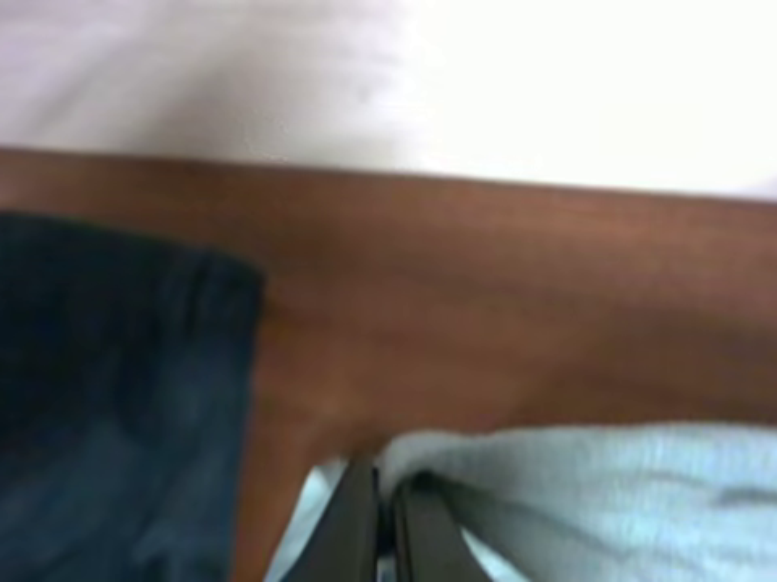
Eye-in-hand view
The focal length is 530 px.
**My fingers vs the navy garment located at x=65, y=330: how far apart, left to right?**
Left by 0.173 meters

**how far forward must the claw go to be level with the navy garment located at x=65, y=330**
0.168 meters

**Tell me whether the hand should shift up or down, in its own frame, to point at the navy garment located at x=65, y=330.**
Down

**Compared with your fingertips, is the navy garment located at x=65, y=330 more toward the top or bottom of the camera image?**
Top

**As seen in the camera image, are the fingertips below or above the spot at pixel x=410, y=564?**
Above

